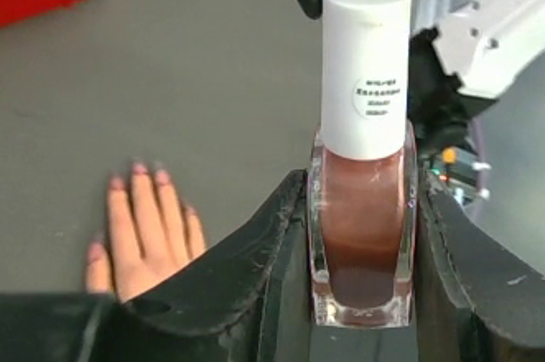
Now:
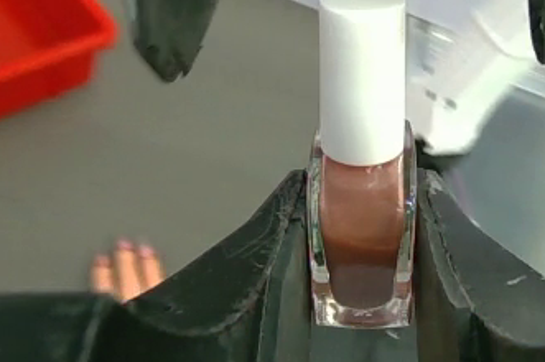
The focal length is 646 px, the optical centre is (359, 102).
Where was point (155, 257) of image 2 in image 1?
[172, 184]
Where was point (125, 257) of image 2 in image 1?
[142, 182]
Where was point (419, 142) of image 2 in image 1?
[455, 84]
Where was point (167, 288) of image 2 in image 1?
on the gripper
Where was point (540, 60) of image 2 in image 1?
moved
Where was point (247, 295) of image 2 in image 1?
on the gripper
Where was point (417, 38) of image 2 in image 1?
out of view
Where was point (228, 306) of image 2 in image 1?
on the gripper
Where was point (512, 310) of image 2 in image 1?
on the gripper
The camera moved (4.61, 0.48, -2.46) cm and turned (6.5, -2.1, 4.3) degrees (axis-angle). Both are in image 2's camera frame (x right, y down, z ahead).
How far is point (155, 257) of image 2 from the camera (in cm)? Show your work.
Same point in image 1: (172, 184)
Lens distortion: small
With the camera's turn undone = (172, 184) rotated by (-6.5, 2.1, -4.3) degrees = (203, 272)
Shift in x = 203 - 155 = 48 px
Pixels from centre = 203 - 359 = -156 px
Depth = (focal length * move right - pixels from centre * move ahead) / shift = (646 * 4.61 - (-156) * (-2.46)) / 48 = (2978.06 - 383.76) / 48 = 2594.3 / 48 = 54.0 cm
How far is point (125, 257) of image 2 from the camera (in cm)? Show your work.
Same point in image 1: (142, 182)
Lens distortion: small
With the camera's turn undone = (142, 182) rotated by (-6.5, 2.1, -4.3) degrees = (173, 272)
Shift in x = 173 - 125 = 48 px
Pixels from centre = 173 - 359 = -186 px
Depth = (focal length * move right - pixels from centre * move ahead) / shift = (646 * 4.61 - (-186) * (-2.46)) / 48 = (2978.06 - 457.56) / 48 = 2520.5 / 48 = 52.5 cm
